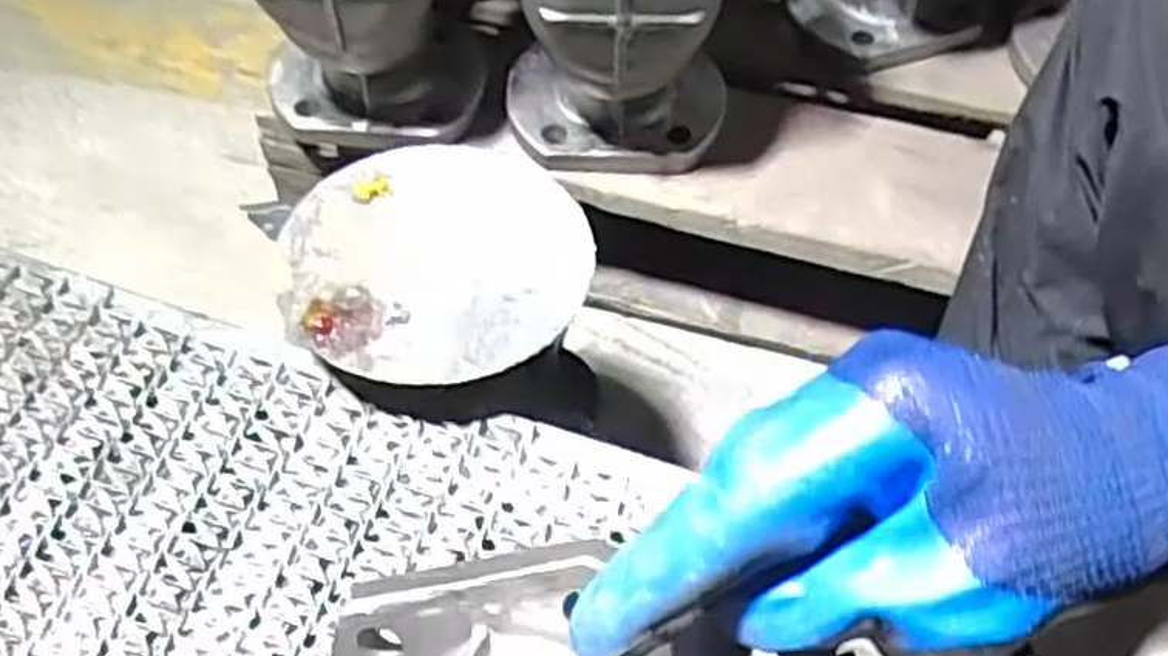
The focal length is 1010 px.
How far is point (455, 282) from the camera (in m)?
0.537
